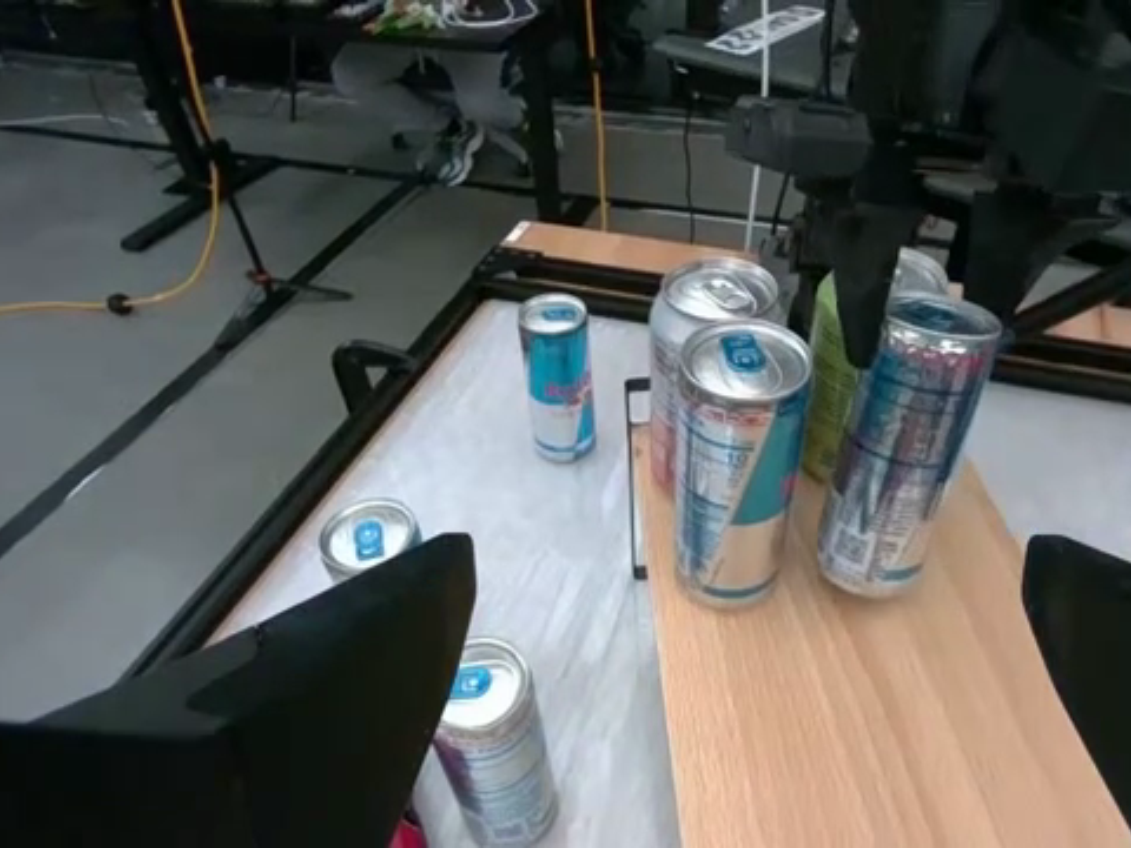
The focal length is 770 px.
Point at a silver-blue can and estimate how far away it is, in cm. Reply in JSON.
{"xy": [554, 314], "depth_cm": 57.7}
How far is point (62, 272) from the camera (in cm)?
242.0
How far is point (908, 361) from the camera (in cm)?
29.9
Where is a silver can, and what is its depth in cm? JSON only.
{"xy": [491, 740], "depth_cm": 34.3}
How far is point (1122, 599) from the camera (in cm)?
8.5
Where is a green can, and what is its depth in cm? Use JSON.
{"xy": [920, 274], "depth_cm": 36.2}
